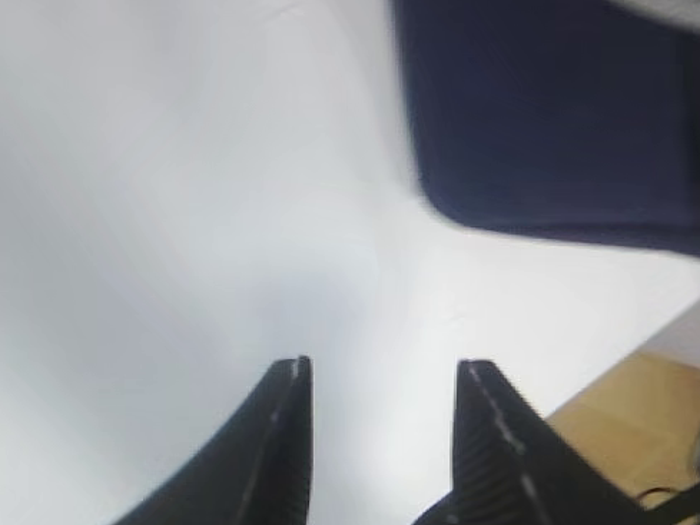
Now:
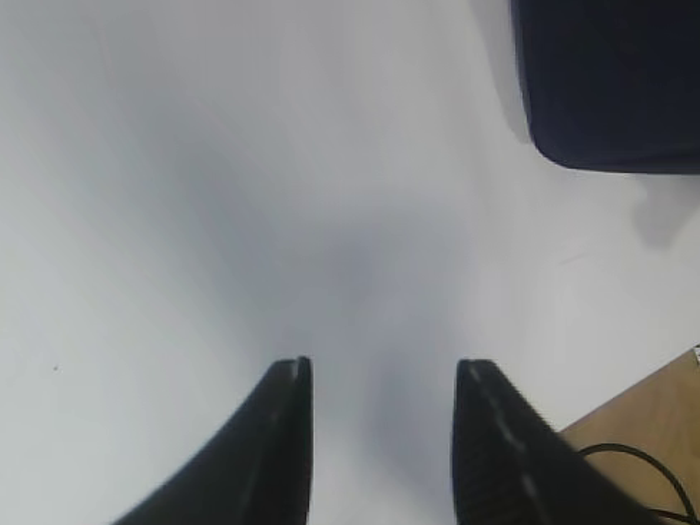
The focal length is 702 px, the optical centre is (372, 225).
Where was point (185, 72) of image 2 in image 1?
[35, 107]
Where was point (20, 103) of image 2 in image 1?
out of view
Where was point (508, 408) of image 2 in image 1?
on the gripper
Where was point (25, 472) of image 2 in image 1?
out of view
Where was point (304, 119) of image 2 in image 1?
[182, 164]
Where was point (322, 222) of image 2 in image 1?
[201, 281]
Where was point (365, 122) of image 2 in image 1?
[253, 168]
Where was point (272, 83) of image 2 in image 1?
[145, 123]
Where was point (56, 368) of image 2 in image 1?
out of view
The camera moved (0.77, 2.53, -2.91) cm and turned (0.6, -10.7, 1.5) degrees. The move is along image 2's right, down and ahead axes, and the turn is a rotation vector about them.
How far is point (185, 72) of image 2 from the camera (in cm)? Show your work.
In image 1: (35, 107)
Lens distortion: small
With the camera's turn undone = (35, 107) rotated by (-0.6, 10.7, -1.5) degrees = (182, 129)
Shift in y = 129 - 72 = 57 px
Pixels from centre = 129 - 225 = -96 px
Depth = (focal length · move down - pixels from centre · move ahead) / shift = (702 · 2.53 - (-96) · (-2.91)) / 57 = (1776.06 - 279.36) / 57 = 1496.7 / 57 = 26.3 cm
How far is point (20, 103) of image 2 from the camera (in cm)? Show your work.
In image 1: out of view, so can't triangulate
Estimated depth ≈ 23.9 cm
